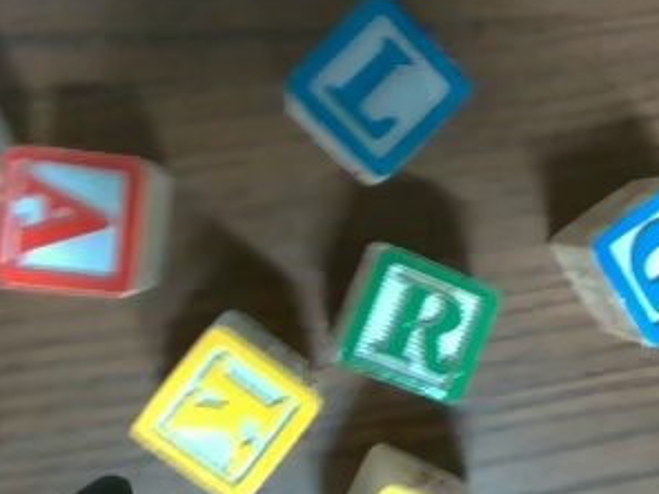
What's the camera depth reading for pixel column 631, row 475? In m, please. 0.193 meters
Distance of pixel column 577, row 156 relative to pixel column 10, row 210? In m, please. 0.138 meters
I want to know how far pixel column 10, row 210 is from the camera. In m, please. 0.156 meters
How far into the scene is pixel column 183, row 486, counting from the camera? In m, please. 0.189 meters
Estimate the distance from the camera to pixel column 328, row 390. In m, please. 0.190 meters
How far from the camera would you say pixel column 577, row 156 is? In m, please. 0.190 meters
